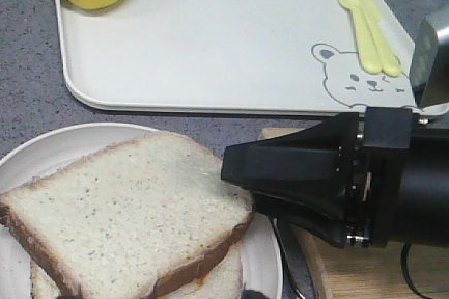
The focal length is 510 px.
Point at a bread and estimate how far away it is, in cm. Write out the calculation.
Pixel: (137, 219)
Edges: (83, 159), (187, 281)
Span in the image = sqrt((187 - 83)**2 + (281 - 159)**2) = 160 px
Physical span ~ 10.5 cm
Distance = focal length * physical span / span in the image = 510 * 10.5 / 160 = 33.5 cm
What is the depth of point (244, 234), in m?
0.337
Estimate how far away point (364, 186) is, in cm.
25.6
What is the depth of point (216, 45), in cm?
50.2
